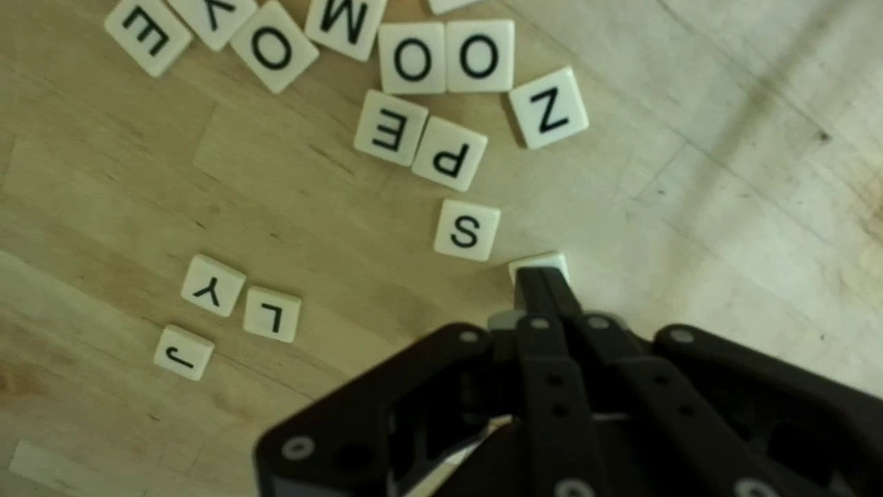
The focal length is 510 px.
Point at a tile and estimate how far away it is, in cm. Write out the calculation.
Pixel: (547, 99)
Opposite edges: (518, 121), (581, 96)
Span in the image = √((581 − 518)² + (121 − 96)²) = 68 px
Real span ≈ 1.9 cm
Depth = focal length × real span / span in the image = 510 × 1.9 / 68 = 14.2 cm
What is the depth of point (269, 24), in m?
0.141
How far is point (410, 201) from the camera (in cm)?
16.5
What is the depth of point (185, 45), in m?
0.145
